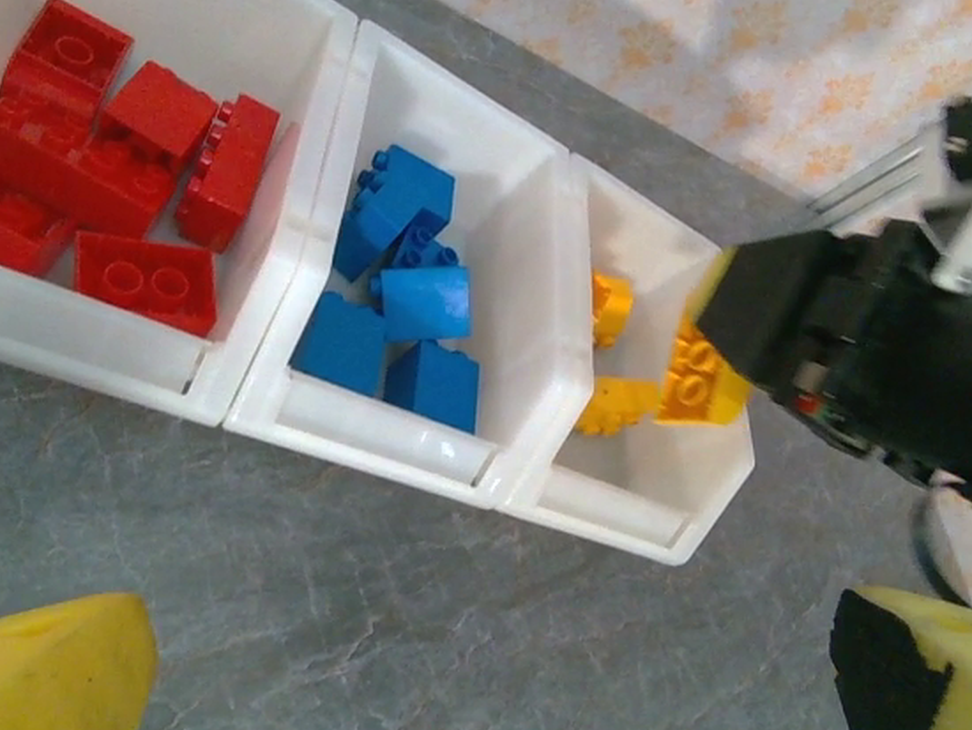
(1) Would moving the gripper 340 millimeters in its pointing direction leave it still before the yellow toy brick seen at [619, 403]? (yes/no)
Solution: No
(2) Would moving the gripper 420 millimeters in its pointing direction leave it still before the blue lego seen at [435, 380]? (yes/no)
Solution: No
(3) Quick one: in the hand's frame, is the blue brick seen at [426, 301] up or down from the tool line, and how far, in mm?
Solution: down 34
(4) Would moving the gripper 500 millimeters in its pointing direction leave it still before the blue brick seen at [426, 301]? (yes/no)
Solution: No
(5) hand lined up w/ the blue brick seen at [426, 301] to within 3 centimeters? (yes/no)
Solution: No
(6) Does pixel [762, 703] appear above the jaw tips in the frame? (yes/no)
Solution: No
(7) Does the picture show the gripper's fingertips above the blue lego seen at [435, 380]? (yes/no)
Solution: No
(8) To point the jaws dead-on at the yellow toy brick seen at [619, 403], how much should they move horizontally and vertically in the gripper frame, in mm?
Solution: right 69, down 105
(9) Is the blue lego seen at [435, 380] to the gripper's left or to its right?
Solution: left
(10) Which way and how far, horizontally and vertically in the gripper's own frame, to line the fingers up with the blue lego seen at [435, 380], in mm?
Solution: left 23, down 64
